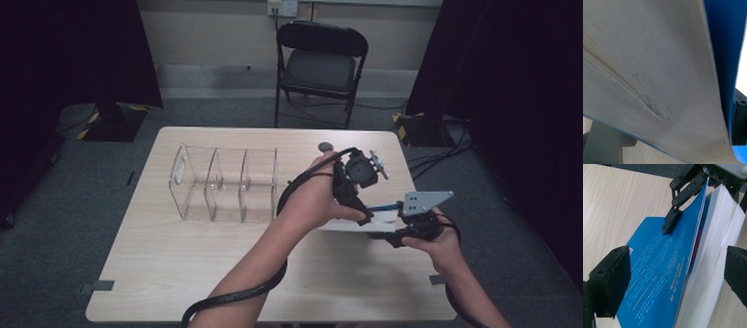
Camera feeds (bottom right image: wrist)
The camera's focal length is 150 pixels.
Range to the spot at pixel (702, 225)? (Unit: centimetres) 15.3 centimetres
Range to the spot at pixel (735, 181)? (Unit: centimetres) 16.6 centimetres
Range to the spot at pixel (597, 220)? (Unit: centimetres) 37.4 centimetres
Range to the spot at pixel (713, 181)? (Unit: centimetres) 18.0 centimetres
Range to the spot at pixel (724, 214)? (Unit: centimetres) 14.8 centimetres
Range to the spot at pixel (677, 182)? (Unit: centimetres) 20.0 centimetres
